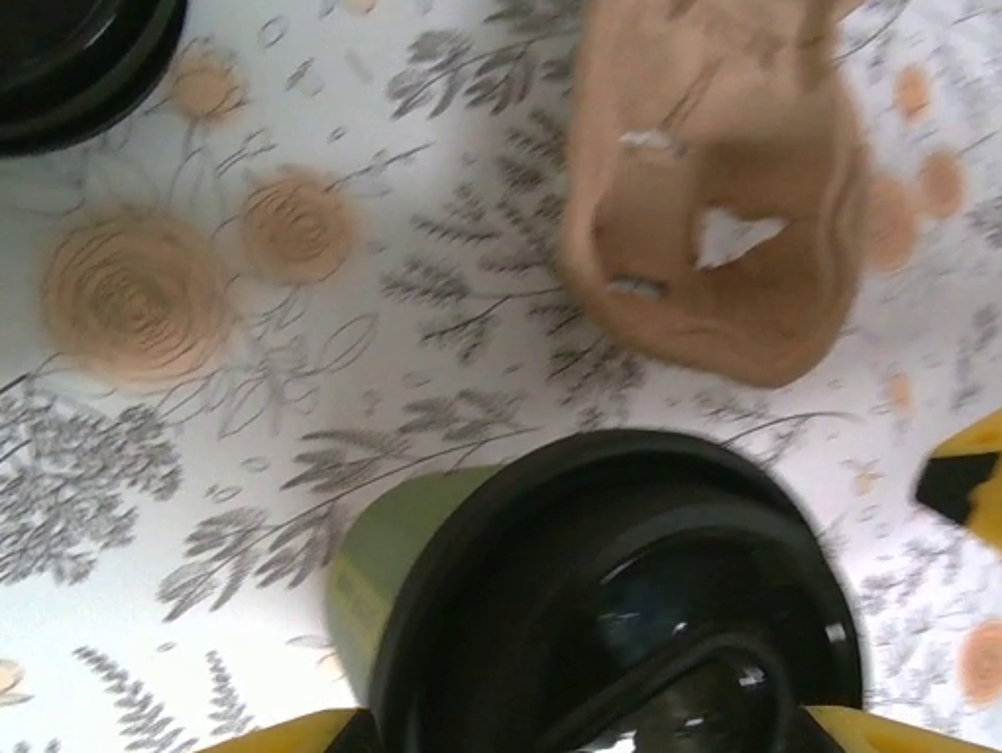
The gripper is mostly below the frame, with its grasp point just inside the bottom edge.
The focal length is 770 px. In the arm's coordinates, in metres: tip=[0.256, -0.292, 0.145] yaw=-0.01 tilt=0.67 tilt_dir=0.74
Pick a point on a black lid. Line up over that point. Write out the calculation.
Black lid: at (629, 610)
Where the gripper would land: (549, 721)
Offset right in the picture ≈ 0.013 m
Offset up in the picture ≈ 0.013 m
Picture right, in the arm's axes = (cos(yaw), sin(yaw)) = (cos(-0.01), sin(-0.01)) = (1.000, -0.010)
Picture up, in the arm's axes = (-sin(yaw), cos(yaw)) = (0.010, 1.000)
Move = offset right × picture right + offset up × picture up = 0.013 × (1.000, -0.010) + 0.013 × (0.010, 1.000) = (0.013, 0.013) m
New position = tip + move = (0.256, -0.292) + (0.013, 0.013) = (0.269, -0.279) m
Length of the move = √(0.013² + 0.013²) = 0.018 m
Lined up already (within 0.02 m)? 0.018 < 0.02, so yes
